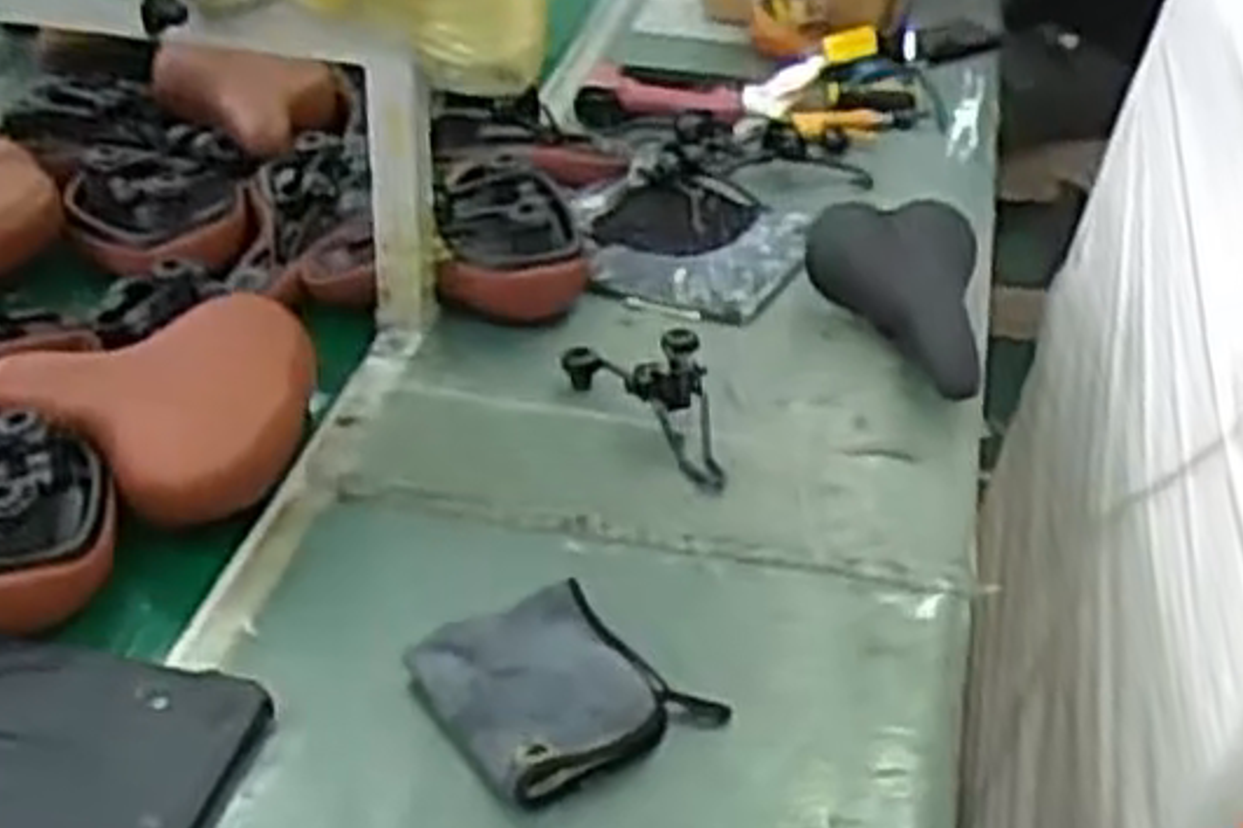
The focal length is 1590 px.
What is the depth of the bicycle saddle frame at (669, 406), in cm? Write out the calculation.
Opposite edges: (675, 327), (705, 491)
True size ≈ 14.1 cm
Apparent size = sqrt((705 - 675)^2 + (491 - 327)^2) = 167 px
Distance from the camera = focal length * true size / apparent size = 1590 * 14.1 / 167 = 134.2 cm
